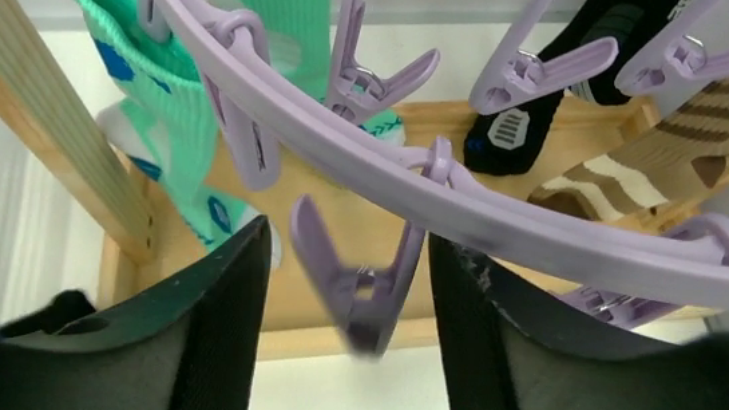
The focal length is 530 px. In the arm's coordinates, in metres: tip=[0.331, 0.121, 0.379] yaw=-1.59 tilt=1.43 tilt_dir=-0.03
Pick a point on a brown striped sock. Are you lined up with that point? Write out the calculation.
Brown striped sock: at (656, 164)
Going straight down, the gripper lands at: (348, 225)
Offset right in the picture ≈ 0.240 m
Offset up in the picture ≈ 0.142 m
Picture right, in the arm's axes = (cos(yaw), sin(yaw)) = (cos(-1.59), sin(-1.59)) = (-0.019, -1.000)
Picture up, in the arm's axes = (-sin(yaw), cos(yaw)) = (1.000, -0.019)
Move = offset right × picture right + offset up × picture up = 0.240 × (-0.019, -1.000) + 0.142 × (1.000, -0.019) = (0.137, -0.243) m
Goal = tip + move = (0.331, 0.121) + (0.137, -0.243) = (0.468, -0.122) m
Distance to move = √(0.137² + (-0.243)²) = 0.279 m
Lined up (within 0.02 m)? 0.279 ≥ 0.02, so no
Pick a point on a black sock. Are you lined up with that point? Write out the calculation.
Black sock: at (533, 126)
Going straight down, the gripper lands at: (348, 225)
Offset right in the picture ≈ 0.206 m
Offset up in the picture ≈ 0.256 m
Picture right, in the arm's axes = (cos(yaw), sin(yaw)) = (cos(-1.59), sin(-1.59)) = (-0.019, -1.000)
Picture up, in the arm's axes = (-sin(yaw), cos(yaw)) = (1.000, -0.019)
Move = offset right × picture right + offset up × picture up = 0.206 × (-0.019, -1.000) + 0.256 × (1.000, -0.019) = (0.252, -0.211) m
Goal = tip + move = (0.331, 0.121) + (0.252, -0.211) = (0.583, -0.090) m
Distance to move = √(0.252² + (-0.211)²) = 0.329 m
Lined up (within 0.02 m)? 0.329 ≥ 0.02, so no
